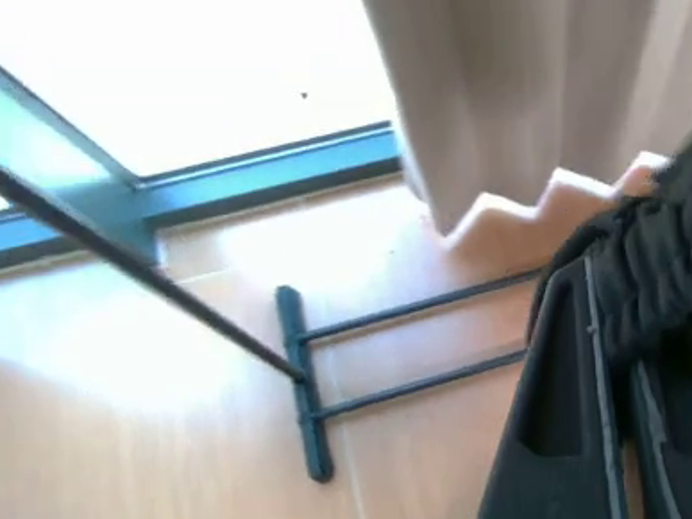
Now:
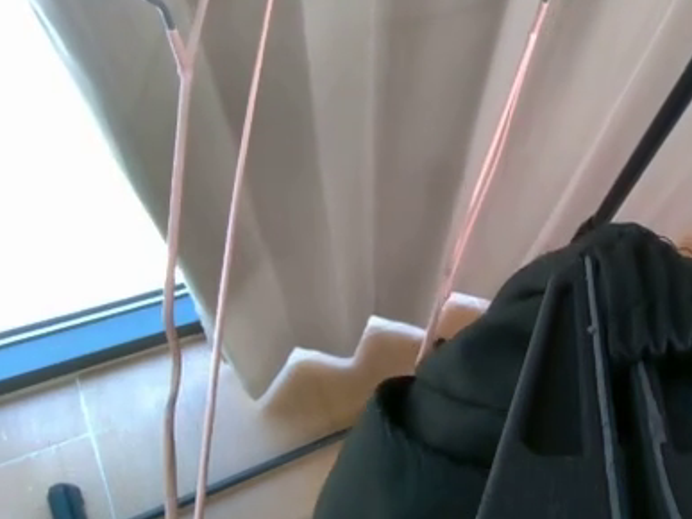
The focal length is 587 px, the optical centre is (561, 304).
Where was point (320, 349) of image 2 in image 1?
[506, 196]
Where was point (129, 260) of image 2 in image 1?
[344, 86]
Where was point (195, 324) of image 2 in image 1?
[398, 159]
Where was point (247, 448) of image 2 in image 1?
[435, 278]
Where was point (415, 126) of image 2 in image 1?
out of view
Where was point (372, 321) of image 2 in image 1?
[557, 173]
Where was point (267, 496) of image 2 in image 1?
[448, 326]
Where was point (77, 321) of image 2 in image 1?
[304, 147]
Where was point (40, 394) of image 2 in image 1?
[275, 210]
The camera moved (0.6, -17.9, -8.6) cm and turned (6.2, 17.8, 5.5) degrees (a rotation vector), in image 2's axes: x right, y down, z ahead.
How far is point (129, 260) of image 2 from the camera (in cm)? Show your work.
Same point in image 1: (344, 86)
Lens distortion: small
With the camera's turn undone = (344, 86) rotated by (-6.2, -17.8, -5.5) degrees = (93, 156)
Parallax in y = 156 - 260 = -104 px
Pixels from centre = 156 - 304 = -148 px
Depth = (focal length * move down - pixels from centre * move ahead) / parallax = (587 * (-17.9) - (-148) * (-8.6)) / (-104) = (-10507.3 - 1272.8) / (-104) = -11780.1 / (-104) = 113.3 cm
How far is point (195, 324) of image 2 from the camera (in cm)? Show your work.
Same point in image 1: (398, 159)
Lens distortion: small
With the camera's turn undone = (398, 159) rotated by (-6.2, -17.8, -5.5) degrees = (169, 236)
Parallax in y = 236 - 324 = -88 px
Pixels from centre = 236 - 304 = -68 px
Depth = (focal length * move down - pixels from centre * move ahead) / parallax = (587 * (-17.9) - (-68) * (-8.6)) / (-88) = (-10507.3 - 584.8) / (-88) = -11092.1 / (-88) = 126.0 cm
